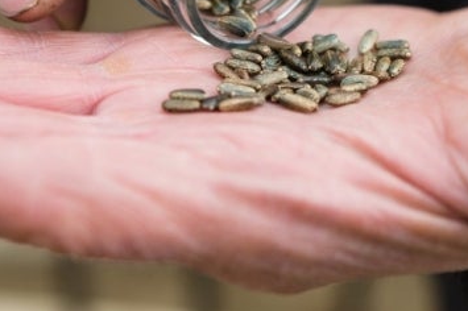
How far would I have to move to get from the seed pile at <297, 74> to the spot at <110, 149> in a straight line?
Roughly 0.084 m in a straight line.
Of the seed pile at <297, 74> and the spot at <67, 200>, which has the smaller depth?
Looks like the spot at <67, 200>.
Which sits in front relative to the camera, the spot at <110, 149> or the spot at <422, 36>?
The spot at <110, 149> is closest.
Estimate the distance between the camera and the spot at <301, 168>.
0.359 m.
